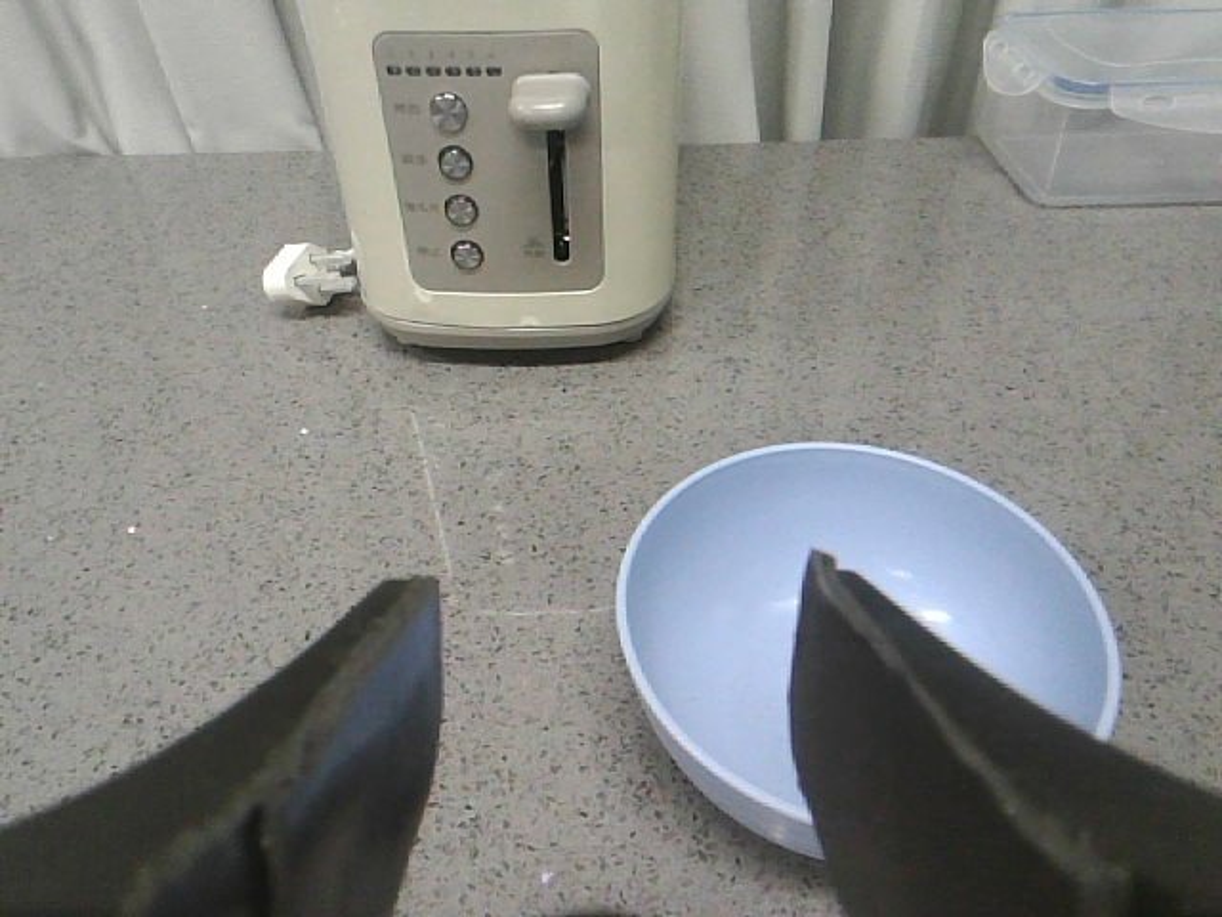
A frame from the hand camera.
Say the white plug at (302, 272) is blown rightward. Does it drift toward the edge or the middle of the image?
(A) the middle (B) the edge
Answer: A
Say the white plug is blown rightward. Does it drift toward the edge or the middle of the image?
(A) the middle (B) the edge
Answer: A
